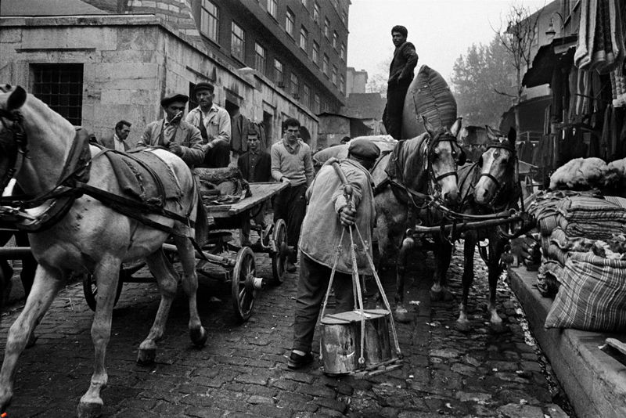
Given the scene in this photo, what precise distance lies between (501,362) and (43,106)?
4461 millimetres

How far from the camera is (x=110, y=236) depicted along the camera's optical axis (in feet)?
11.1

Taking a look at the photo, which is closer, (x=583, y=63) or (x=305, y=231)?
(x=305, y=231)

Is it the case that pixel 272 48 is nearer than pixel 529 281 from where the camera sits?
No

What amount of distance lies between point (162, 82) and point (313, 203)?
8.15 m

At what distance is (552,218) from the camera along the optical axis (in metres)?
5.21

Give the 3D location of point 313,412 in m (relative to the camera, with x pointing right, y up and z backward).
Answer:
(0.00, -1.49, -3.35)

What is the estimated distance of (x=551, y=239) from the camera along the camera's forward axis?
5012 mm

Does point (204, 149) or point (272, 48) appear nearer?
point (204, 149)

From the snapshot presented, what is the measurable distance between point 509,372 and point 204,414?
2.74 m

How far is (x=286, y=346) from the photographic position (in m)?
4.68

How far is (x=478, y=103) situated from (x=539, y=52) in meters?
49.2

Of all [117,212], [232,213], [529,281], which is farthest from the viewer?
[529,281]

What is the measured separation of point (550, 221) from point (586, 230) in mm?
668

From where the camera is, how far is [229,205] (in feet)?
17.7

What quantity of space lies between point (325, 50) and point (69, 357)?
38.1 m

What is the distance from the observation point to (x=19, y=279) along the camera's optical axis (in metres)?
6.04

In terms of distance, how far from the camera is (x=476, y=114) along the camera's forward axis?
56094 mm

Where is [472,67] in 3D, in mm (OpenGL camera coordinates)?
(21378, 18962, -61406)

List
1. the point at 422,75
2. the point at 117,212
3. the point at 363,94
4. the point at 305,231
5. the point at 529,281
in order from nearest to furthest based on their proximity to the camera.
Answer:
1. the point at 117,212
2. the point at 305,231
3. the point at 529,281
4. the point at 422,75
5. the point at 363,94

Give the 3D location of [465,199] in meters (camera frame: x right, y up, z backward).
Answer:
(1.93, 0.12, -5.76)

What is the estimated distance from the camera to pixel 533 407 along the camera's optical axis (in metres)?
3.53

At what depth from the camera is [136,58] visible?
427 inches
